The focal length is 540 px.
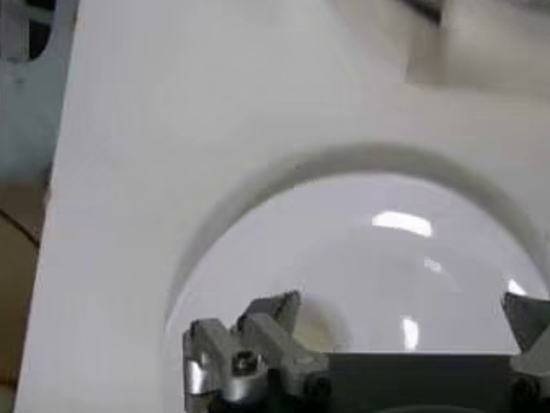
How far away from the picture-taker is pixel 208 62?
43.6cm

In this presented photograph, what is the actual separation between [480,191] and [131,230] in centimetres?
28.1

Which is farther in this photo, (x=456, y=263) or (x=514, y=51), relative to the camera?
(x=456, y=263)

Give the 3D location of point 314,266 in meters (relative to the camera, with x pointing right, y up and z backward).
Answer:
(0.032, -0.047, -0.424)

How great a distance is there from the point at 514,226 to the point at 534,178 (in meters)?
0.044

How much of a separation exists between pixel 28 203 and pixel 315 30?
0.763 metres

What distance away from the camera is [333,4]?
0.428 meters

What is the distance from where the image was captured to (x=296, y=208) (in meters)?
0.406

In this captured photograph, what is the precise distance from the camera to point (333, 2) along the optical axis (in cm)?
42.8

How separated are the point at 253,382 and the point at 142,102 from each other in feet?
1.092

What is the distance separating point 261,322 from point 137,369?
292 millimetres

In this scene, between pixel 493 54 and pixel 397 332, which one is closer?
pixel 493 54

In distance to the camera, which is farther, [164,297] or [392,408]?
[164,297]

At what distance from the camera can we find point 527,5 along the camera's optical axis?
0.220 m

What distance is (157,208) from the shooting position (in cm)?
44.1

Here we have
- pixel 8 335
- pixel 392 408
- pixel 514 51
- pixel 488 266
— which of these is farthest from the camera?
pixel 8 335

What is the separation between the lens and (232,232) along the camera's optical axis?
409 mm

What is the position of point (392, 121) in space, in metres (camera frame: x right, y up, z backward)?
(0.096, 0.069, -0.426)

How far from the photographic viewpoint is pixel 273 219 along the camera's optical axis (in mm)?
408

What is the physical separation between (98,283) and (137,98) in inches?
5.72

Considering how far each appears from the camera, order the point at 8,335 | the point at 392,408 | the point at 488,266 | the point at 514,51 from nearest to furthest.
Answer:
1. the point at 392,408
2. the point at 514,51
3. the point at 488,266
4. the point at 8,335

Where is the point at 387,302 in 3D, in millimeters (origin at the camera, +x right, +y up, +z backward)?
(90, -77, -424)

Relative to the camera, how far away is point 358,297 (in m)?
0.425
